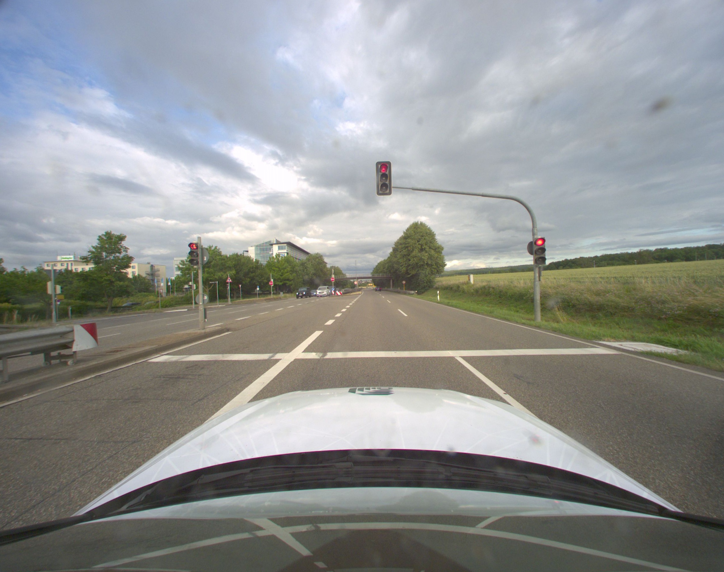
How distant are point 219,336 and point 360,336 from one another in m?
4.70

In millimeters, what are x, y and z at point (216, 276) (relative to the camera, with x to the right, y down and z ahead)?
(-26923, -1301, 48577)

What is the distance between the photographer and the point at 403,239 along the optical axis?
165 feet

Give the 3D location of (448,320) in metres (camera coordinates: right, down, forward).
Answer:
(3.52, 1.55, 11.70)

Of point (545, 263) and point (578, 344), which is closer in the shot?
point (578, 344)

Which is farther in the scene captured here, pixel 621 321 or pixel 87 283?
pixel 87 283

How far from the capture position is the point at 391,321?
457 inches

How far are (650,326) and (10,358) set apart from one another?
16197 mm

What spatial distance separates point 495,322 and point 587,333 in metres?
3.28

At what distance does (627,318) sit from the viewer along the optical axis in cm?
1025

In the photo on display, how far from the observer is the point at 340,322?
467 inches

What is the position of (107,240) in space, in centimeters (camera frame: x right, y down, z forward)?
(-4183, -698, 4368)

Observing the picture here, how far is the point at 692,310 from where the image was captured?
28.3 ft

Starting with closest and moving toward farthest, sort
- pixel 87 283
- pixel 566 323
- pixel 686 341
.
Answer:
pixel 686 341 → pixel 566 323 → pixel 87 283

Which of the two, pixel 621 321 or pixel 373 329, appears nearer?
pixel 373 329

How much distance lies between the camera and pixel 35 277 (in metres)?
42.4

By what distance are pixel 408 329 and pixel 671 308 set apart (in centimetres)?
888

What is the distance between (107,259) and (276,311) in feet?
147

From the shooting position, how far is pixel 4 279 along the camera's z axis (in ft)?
131

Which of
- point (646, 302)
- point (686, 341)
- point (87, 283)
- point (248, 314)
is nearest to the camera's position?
point (686, 341)

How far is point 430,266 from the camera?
48.6 m

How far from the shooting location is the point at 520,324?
1026 centimetres

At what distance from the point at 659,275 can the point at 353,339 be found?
21.0 meters
